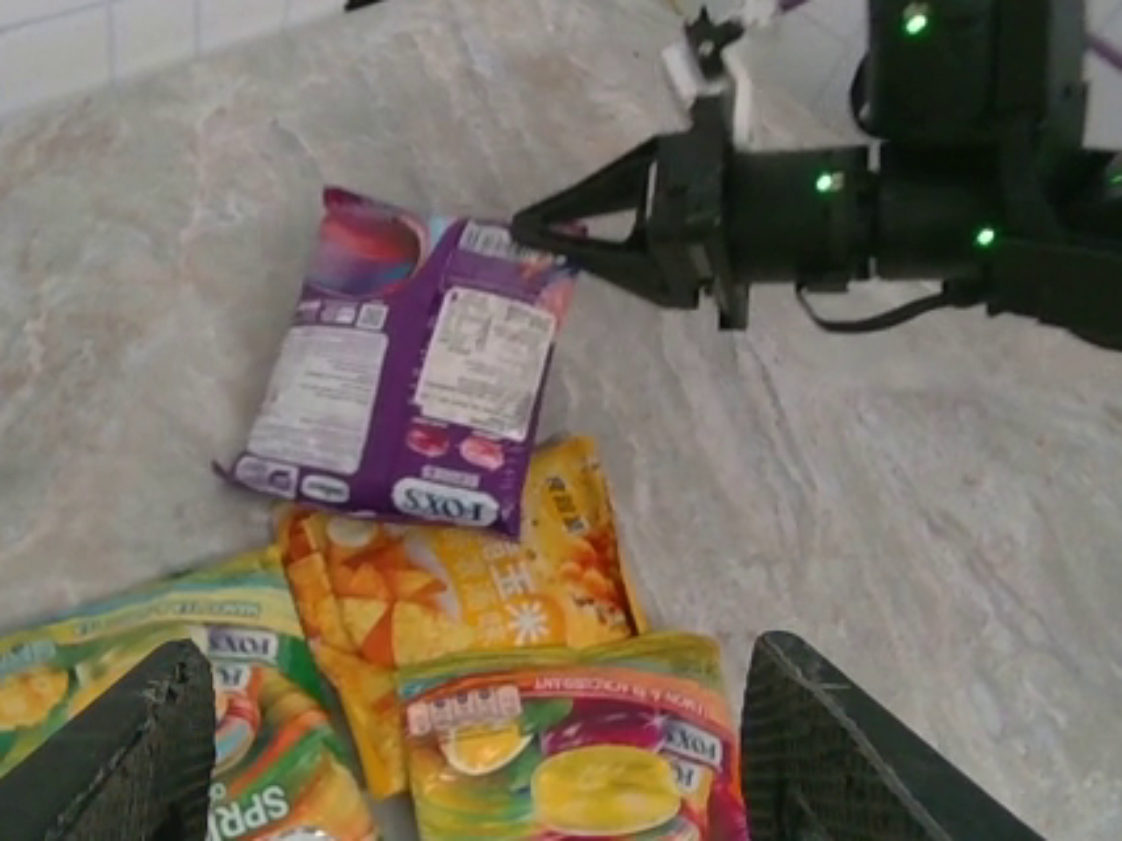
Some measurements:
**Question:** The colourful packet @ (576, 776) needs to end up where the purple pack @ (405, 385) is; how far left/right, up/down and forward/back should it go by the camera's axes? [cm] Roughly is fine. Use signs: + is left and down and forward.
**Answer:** [+7, -14, +7]

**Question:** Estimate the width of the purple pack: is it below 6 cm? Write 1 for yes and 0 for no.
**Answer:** 0

